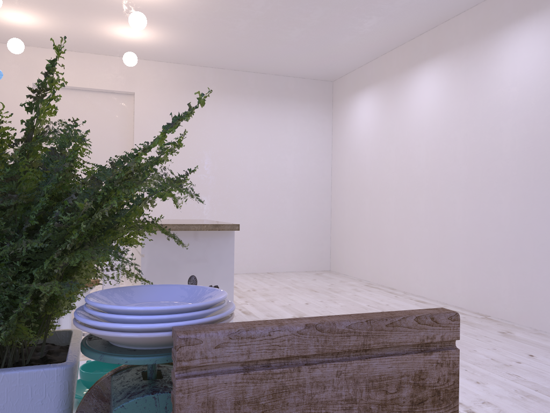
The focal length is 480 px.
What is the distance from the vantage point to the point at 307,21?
5025 mm

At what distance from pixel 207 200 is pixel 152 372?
6.29 m

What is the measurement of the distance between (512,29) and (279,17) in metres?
2.21

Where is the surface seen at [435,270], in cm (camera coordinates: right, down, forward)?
(171, 68, 507)

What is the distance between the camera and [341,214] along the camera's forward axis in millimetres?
7063

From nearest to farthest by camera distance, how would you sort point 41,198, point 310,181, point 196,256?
point 41,198 → point 196,256 → point 310,181

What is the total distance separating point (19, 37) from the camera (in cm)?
566

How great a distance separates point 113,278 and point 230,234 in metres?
2.80

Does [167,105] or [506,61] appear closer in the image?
[506,61]

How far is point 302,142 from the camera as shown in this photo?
7224mm

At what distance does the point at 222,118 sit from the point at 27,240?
647 centimetres

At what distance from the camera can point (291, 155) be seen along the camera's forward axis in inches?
282

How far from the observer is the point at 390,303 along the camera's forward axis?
16.0 feet

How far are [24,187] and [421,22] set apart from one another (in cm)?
522

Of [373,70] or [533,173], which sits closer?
[533,173]

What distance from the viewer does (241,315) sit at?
13.9 feet

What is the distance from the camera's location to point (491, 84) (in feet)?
14.4

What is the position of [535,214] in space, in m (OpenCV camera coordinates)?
(2.14, 0.07, 3.91)

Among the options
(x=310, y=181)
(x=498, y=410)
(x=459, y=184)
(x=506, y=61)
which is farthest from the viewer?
(x=310, y=181)

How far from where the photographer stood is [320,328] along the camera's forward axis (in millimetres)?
445

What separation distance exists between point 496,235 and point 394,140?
1.93 m

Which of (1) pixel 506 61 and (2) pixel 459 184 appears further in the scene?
(2) pixel 459 184

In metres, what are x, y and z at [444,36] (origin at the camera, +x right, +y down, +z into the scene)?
(1.78, -1.78, 4.99)
